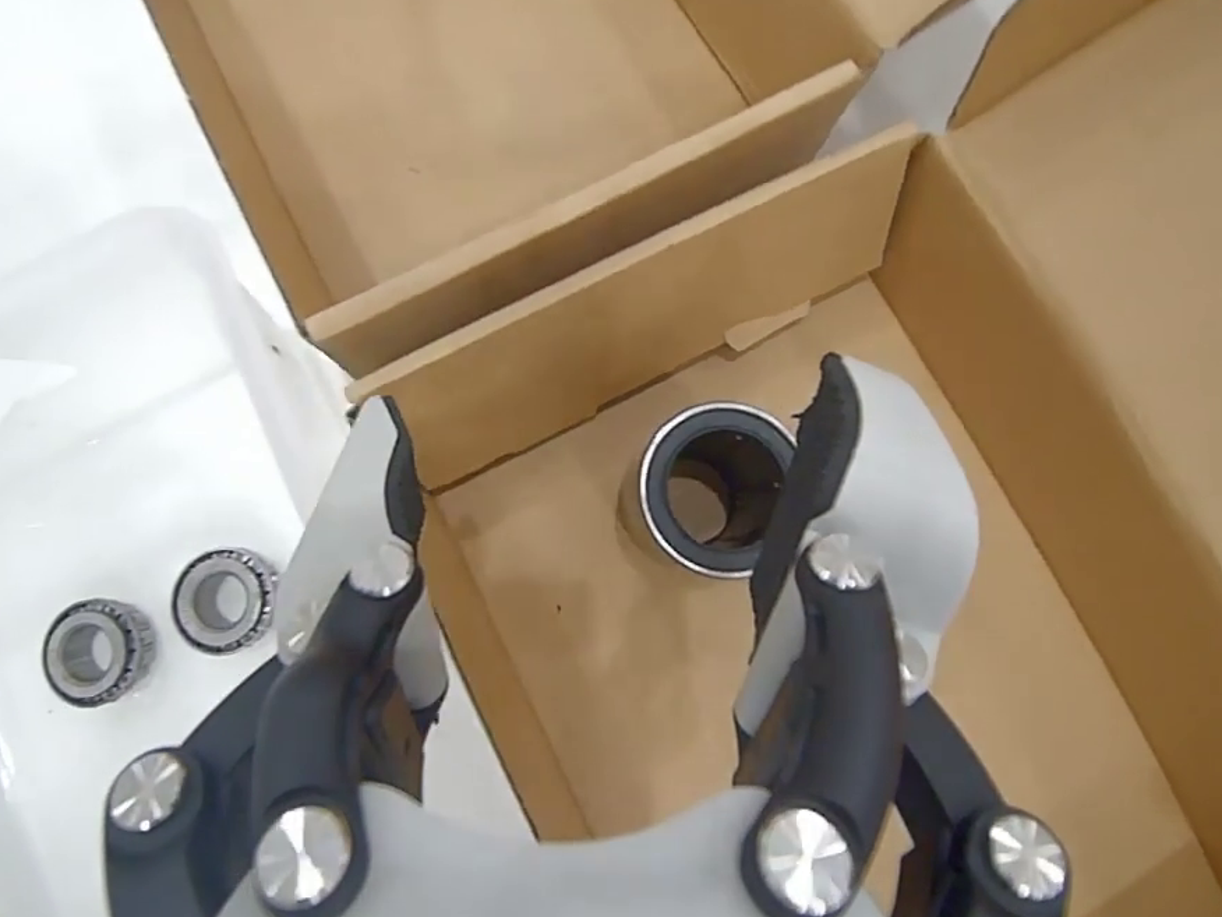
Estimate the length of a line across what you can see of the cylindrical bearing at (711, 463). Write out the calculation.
Physical span ≈ 4.7 cm
Opposite edges: (676, 562), (732, 404)
Apparent span = √((732 − 676)² + (562 − 404)²) = 168 px
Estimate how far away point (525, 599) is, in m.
0.249
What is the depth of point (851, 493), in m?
0.087
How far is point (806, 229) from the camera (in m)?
0.223
